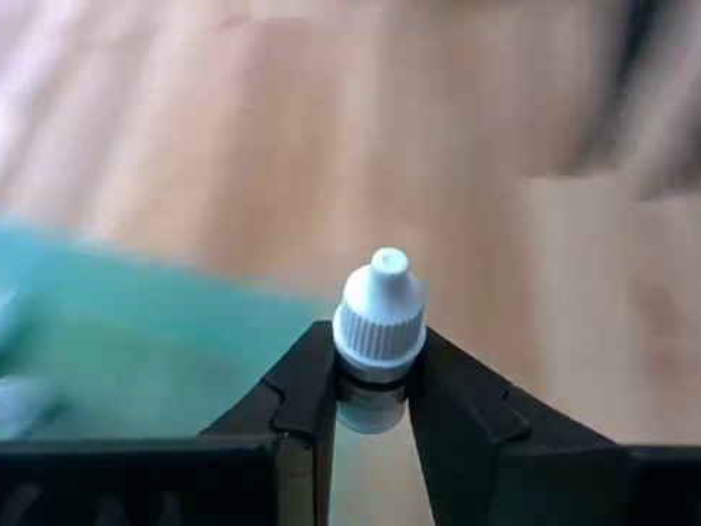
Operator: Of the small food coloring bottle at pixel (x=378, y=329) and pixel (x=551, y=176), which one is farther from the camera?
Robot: Pixel (x=551, y=176)
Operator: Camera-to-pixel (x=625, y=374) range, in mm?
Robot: 202 mm
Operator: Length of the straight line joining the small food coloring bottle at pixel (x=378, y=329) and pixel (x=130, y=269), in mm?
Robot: 176 mm
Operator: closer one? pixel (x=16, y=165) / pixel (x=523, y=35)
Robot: Pixel (x=16, y=165)
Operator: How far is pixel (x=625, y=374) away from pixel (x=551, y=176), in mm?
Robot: 107 mm
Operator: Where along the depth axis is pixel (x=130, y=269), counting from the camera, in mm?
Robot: 221 mm
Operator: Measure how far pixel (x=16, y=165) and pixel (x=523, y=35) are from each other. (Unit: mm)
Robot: 310 mm
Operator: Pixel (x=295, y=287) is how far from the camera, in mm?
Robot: 218 mm
